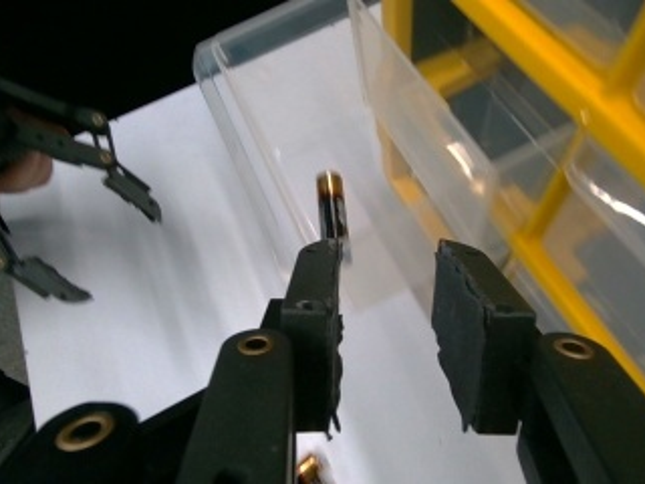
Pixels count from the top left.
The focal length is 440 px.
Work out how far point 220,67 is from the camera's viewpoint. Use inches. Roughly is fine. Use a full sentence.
The z-distance from the camera to point 220,67 is 8 inches.
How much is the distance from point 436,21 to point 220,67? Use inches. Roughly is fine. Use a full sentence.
Measured point to point, point 436,21 and point 220,67 are 5 inches apart.
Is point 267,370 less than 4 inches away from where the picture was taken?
yes
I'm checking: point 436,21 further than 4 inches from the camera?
yes
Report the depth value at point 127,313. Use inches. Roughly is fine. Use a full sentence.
Measured from the camera, point 127,313 is 14 inches away.
